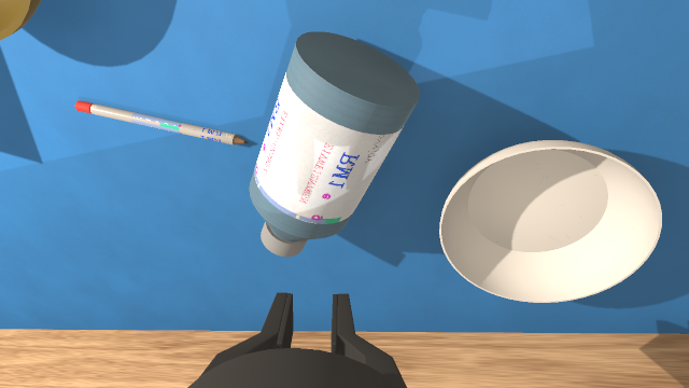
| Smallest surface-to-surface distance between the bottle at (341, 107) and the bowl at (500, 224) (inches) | 1.6 in |
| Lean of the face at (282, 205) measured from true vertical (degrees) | 79 degrees |
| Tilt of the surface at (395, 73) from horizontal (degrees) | 90 degrees |
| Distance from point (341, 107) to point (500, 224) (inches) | 5.6 in |
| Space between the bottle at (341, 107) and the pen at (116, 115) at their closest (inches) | 0.9 in |
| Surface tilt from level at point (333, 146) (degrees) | 9 degrees |
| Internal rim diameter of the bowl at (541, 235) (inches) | 4.2 in |
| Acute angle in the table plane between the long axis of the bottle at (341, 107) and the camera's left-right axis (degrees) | 67 degrees |
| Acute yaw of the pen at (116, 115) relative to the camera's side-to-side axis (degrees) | 6 degrees |
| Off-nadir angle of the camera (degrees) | 38 degrees |
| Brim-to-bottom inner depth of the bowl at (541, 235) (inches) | 1.1 in |
